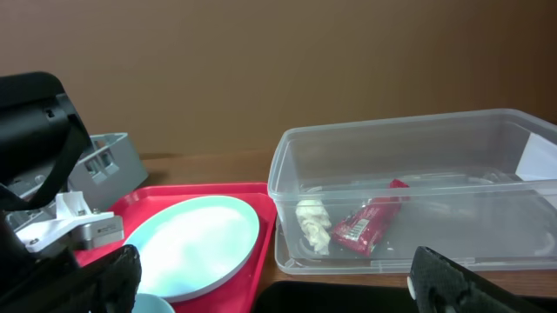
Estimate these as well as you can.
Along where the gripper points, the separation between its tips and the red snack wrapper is 15.8 cm.
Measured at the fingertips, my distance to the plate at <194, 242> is 32.0 cm.
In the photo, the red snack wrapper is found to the right of the gripper.
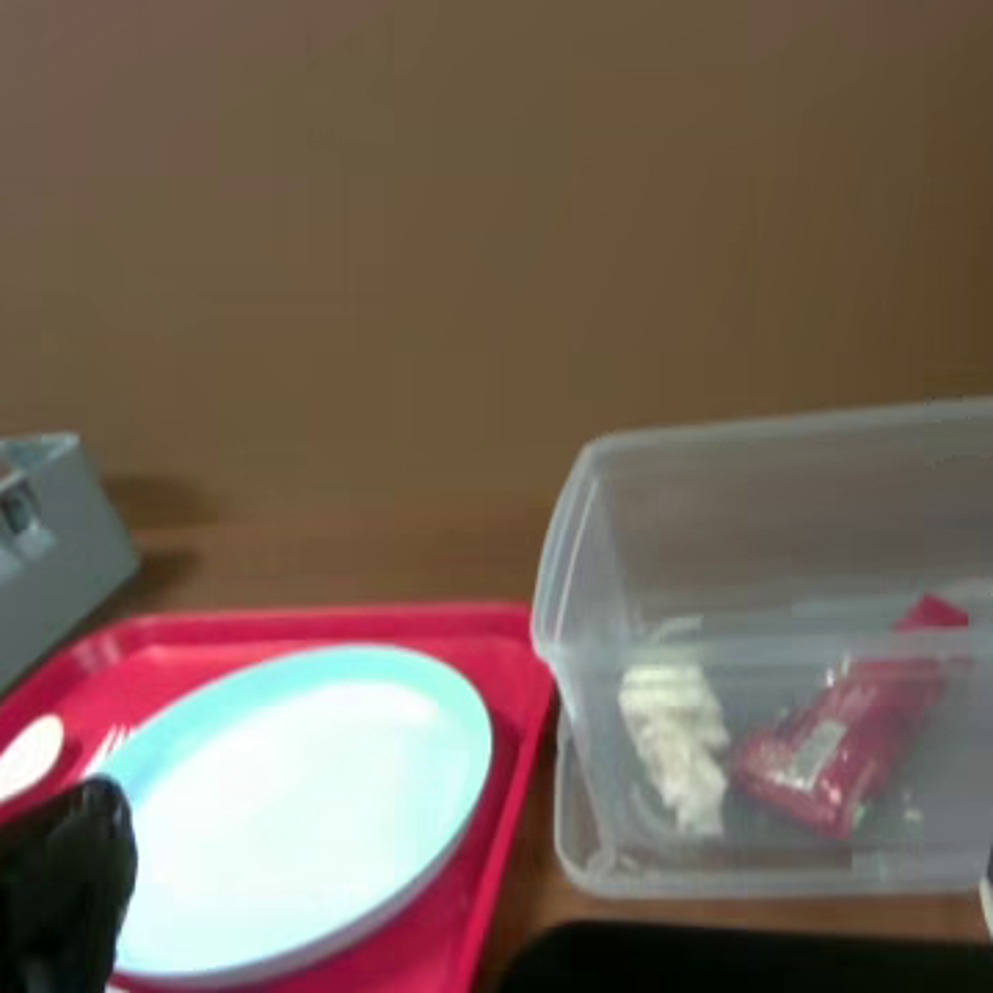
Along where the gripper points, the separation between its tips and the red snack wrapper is 15.8 cm.
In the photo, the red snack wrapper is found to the right of the gripper.
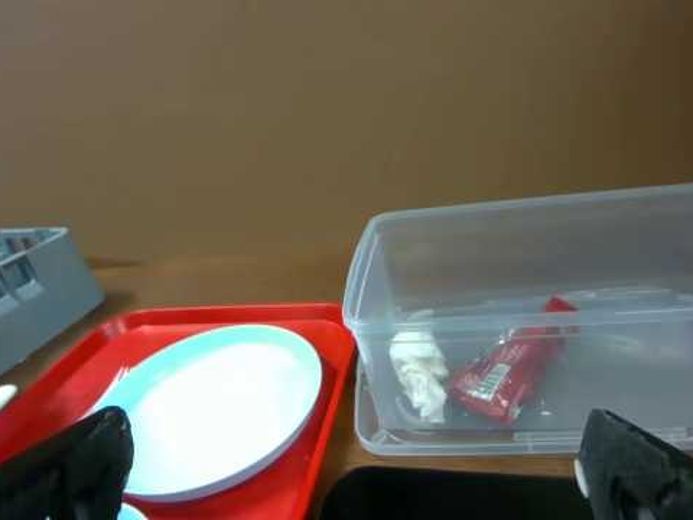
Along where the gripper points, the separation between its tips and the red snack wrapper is 15.7 cm.
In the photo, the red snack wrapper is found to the right of the gripper.
